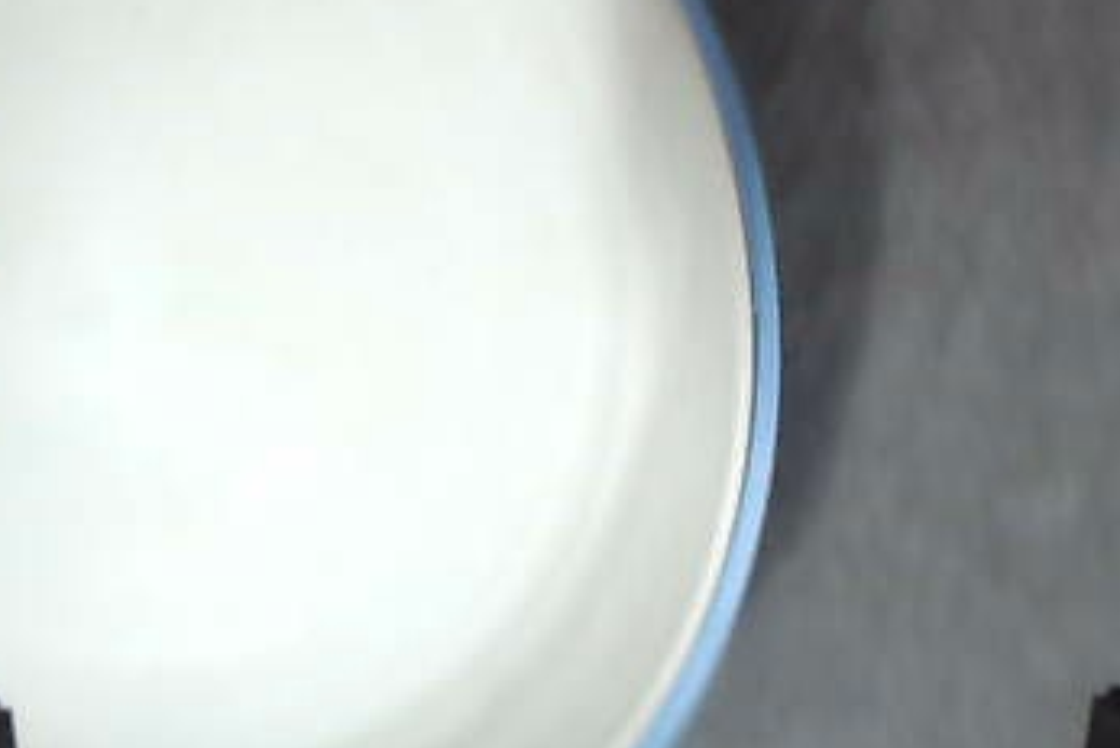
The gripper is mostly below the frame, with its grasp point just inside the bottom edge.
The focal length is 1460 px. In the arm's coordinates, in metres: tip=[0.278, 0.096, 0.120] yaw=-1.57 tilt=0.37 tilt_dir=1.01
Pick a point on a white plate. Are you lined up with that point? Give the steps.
White plate: at (131, 225)
Spot straight below the gripper: (727, 521)
Gap right in the image ≈ -0.097 m
Gap up in the image ≈ 0.034 m
Image right, in the arm's axes = (cos(yaw), sin(yaw)) = (cos(-1.57), sin(-1.57)) = (0.001, -1.000)
Image up, in the arm's axes = (-sin(yaw), cos(yaw)) = (1.000, 0.001)
Move = gap right × image right + gap up × image up = -0.097 × (0.001, -1.000) + 0.034 × (1.000, 0.001) = (0.034, 0.097) m
Target = tip + move = (0.278, 0.096) + (0.034, 0.097) = (0.312, 0.193) m
Distance to move = √(0.034² + 0.097²) = 0.103 m
Lined up (within 0.02 m)? 0.103 ≥ 0.02, so no
